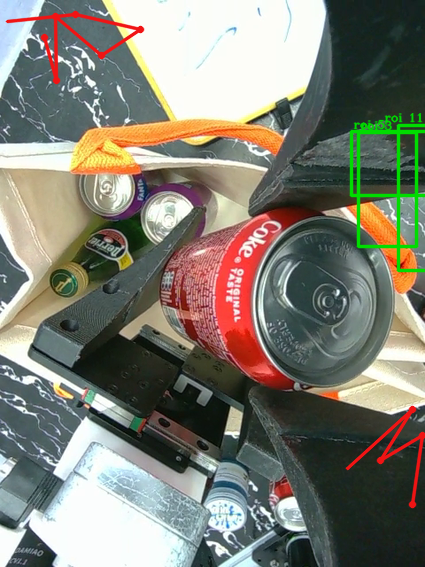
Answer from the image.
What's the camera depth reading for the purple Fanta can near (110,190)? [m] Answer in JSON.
{"value_m": 0.327}
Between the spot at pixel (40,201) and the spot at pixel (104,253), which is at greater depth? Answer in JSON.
{"value": "spot at pixel (104,253)"}
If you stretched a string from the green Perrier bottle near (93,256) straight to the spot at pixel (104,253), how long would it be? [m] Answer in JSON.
{"value_m": 0.013}
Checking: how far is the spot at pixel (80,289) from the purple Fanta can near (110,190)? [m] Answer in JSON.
{"value_m": 0.102}
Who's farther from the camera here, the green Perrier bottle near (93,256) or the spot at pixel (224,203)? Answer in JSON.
{"value": "spot at pixel (224,203)"}
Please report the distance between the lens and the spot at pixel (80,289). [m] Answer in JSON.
{"value_m": 0.286}
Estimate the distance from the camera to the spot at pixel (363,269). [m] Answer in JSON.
{"value_m": 0.117}
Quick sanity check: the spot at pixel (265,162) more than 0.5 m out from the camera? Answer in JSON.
{"value": false}
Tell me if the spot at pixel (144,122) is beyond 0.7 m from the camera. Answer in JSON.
{"value": false}
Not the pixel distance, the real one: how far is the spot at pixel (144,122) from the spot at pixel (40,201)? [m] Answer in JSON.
{"value_m": 0.228}
